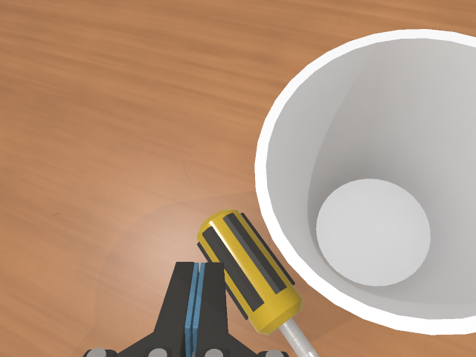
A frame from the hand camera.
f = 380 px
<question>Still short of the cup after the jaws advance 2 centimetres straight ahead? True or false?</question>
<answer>True</answer>
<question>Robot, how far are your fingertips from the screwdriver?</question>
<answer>That's about 2.6 centimetres.</answer>
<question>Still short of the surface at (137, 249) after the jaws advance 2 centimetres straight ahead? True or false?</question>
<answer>True</answer>
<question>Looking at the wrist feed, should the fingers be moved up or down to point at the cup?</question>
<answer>Shift up.</answer>
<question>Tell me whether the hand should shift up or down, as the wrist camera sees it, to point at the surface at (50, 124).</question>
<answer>Up, in the image.</answer>
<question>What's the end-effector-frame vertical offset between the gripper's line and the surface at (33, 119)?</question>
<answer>That's 2.6 centimetres up, gripper frame.</answer>
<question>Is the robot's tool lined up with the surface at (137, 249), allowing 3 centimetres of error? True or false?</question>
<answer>False</answer>
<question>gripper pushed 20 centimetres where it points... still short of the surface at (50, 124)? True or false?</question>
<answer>False</answer>
